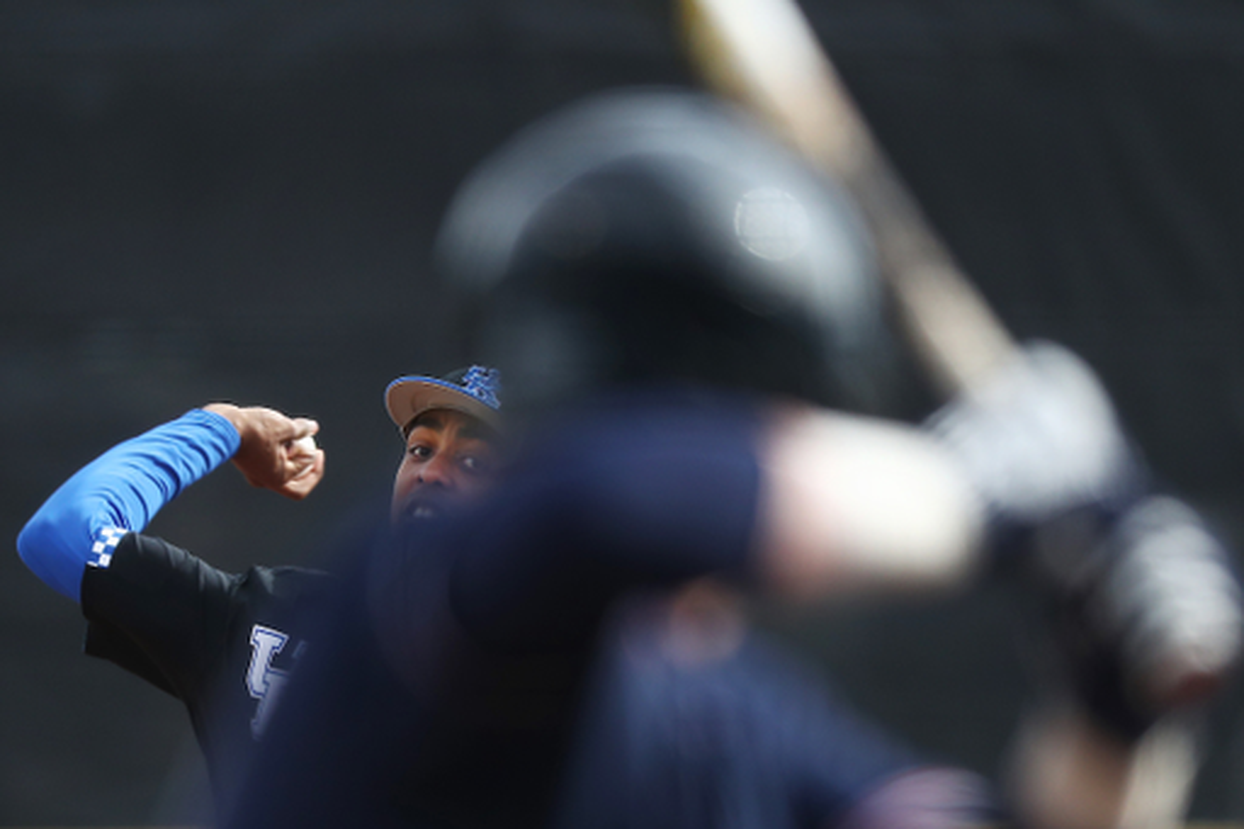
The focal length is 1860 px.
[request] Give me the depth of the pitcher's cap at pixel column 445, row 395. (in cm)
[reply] 212.2 centimeters
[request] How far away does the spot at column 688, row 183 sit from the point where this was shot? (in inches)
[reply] 47.8 inches
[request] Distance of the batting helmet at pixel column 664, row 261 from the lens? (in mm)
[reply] 1184 millimeters
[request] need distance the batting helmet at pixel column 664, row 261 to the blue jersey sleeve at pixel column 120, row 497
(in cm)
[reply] 100.4 centimeters
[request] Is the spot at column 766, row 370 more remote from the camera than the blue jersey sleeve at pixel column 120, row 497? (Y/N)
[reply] N
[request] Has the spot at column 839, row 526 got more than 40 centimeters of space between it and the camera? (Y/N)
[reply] Y
